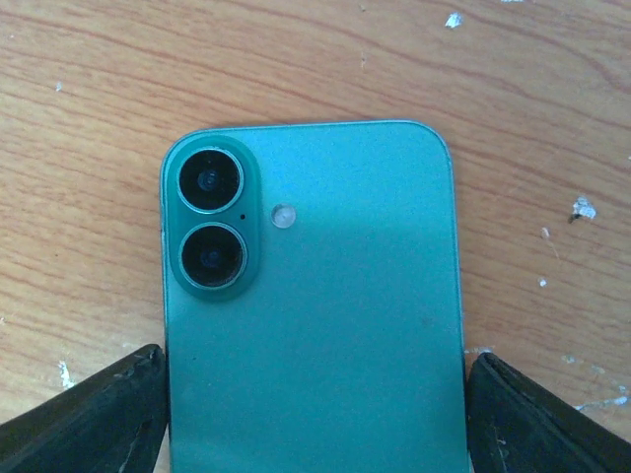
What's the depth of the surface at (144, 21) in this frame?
0.101 meters
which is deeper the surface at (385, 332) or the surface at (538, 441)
The surface at (385, 332)
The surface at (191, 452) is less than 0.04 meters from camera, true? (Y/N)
N
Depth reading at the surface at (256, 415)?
0.088 meters
